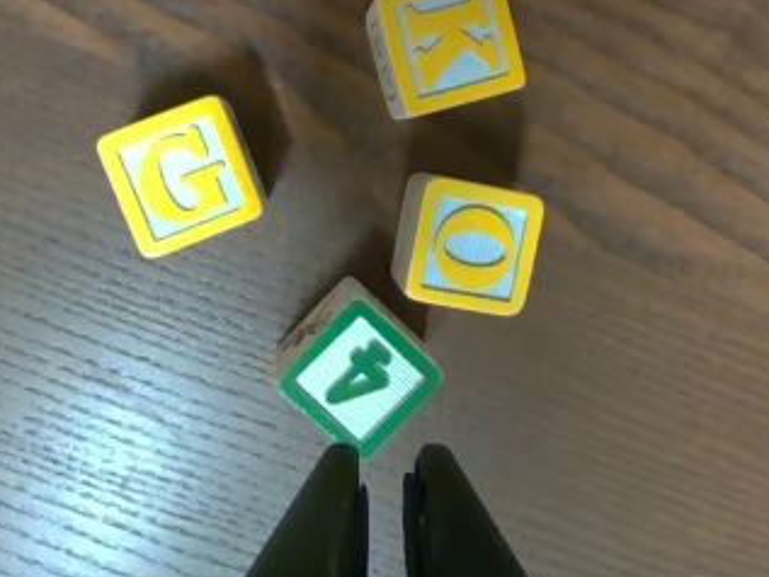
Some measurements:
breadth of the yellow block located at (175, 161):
3.1 centimetres
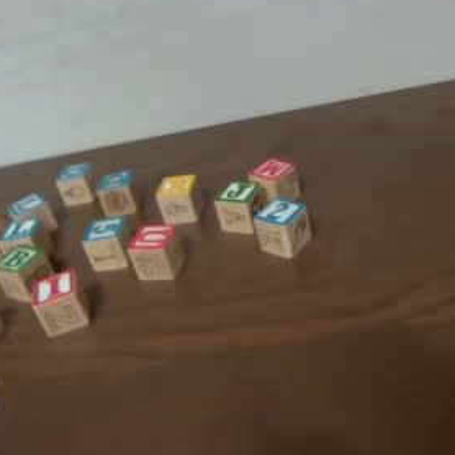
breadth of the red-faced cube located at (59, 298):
3.3 centimetres
